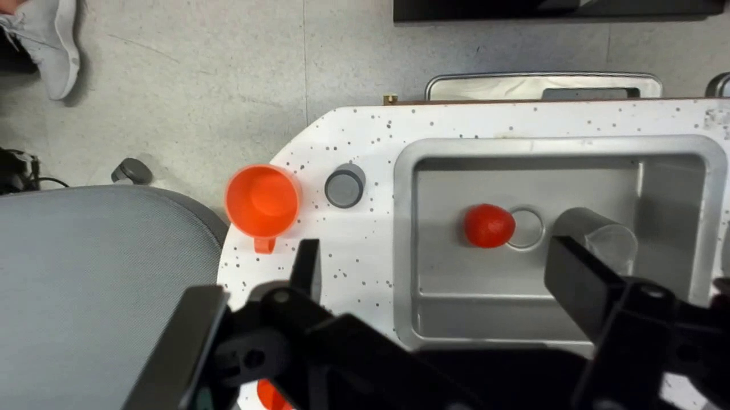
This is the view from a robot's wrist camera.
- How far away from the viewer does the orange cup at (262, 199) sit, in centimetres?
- around 34.8 cm
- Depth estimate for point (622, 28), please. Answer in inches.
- around 30.5 in
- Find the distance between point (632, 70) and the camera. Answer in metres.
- around 0.788 m
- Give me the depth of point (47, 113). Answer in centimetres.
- around 90.7 cm
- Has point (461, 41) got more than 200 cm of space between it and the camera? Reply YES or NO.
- NO
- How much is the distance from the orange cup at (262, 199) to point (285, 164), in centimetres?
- around 3.6 cm
